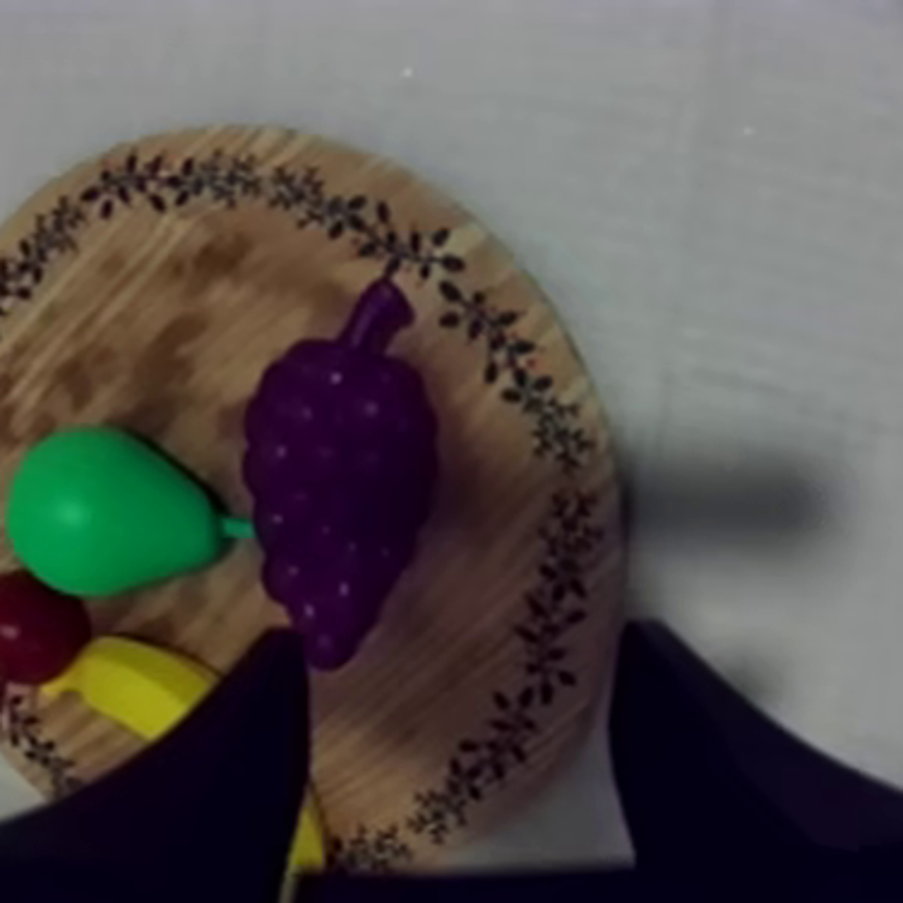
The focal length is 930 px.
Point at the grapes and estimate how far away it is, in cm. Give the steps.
Location: (337, 481)
Edges: (251, 495), (438, 459)
Span in pixels = √((438 − 251)² + (495 − 459)²) = 190 px
Actual span ≈ 6.5 cm
Depth = focal length × actual span ÷ span in pixels = 930 × 6.5 ÷ 190 = 31.8 cm
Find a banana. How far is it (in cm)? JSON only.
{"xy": [142, 685], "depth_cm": 35.2}
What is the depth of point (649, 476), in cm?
33.9
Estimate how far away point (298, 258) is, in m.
0.349
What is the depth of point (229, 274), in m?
0.358
